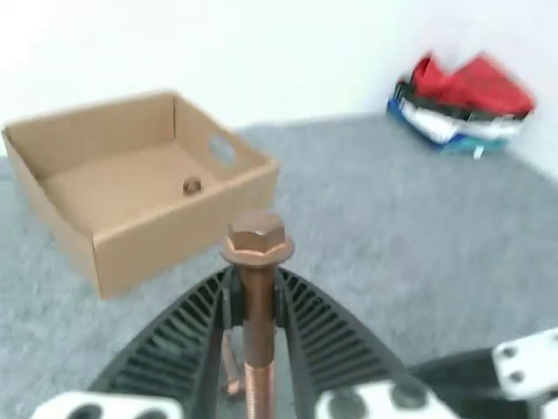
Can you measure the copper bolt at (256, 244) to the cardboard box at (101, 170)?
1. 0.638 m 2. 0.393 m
2
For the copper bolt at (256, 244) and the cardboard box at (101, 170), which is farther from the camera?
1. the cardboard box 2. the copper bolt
1
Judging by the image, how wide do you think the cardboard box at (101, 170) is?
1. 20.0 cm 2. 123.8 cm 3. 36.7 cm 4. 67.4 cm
1
